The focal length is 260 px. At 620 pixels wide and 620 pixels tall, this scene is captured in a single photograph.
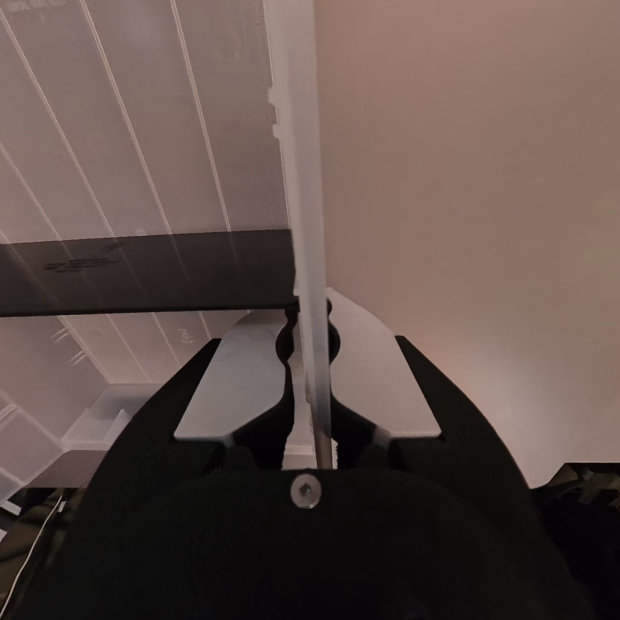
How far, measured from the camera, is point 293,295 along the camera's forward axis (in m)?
0.083

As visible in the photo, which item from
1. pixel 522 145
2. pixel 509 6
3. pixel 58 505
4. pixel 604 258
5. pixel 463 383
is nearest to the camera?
pixel 509 6

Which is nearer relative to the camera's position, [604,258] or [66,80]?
[66,80]

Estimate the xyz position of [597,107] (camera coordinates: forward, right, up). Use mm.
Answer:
(109, 121, 85)

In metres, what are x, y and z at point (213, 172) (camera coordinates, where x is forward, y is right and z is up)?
(0.132, -0.049, 0.070)

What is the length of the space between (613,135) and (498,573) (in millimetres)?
173

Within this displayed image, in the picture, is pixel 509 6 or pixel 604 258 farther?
pixel 604 258

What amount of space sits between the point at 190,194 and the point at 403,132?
0.110m

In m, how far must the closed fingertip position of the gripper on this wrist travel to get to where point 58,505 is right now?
0.621

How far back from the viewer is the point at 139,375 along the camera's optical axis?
22.6cm

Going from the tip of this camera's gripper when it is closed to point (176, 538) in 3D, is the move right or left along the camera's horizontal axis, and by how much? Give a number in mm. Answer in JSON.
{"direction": "left", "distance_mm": 21}

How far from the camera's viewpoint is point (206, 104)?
0.116m

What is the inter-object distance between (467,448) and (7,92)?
8.83 inches

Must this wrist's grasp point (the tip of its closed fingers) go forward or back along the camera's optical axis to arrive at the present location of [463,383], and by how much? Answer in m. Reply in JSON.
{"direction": "forward", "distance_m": 0.064}

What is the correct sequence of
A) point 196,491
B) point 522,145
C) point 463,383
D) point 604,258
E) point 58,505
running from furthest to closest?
point 58,505 > point 463,383 > point 604,258 > point 522,145 > point 196,491

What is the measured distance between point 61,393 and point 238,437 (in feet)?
0.709

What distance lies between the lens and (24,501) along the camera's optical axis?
1.582ft

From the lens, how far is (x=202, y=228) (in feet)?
0.488

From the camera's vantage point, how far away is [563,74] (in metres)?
0.104

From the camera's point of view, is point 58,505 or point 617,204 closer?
point 617,204

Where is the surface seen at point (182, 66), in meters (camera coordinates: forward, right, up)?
(0.109, -0.053, 0.102)

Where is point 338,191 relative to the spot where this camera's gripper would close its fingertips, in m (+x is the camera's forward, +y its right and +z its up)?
(-0.011, 0.016, 0.054)

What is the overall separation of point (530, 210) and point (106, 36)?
0.207 m

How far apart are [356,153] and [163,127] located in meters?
0.091

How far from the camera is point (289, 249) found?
120 millimetres

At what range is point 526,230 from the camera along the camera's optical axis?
0.457 ft

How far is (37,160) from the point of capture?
13.3 centimetres
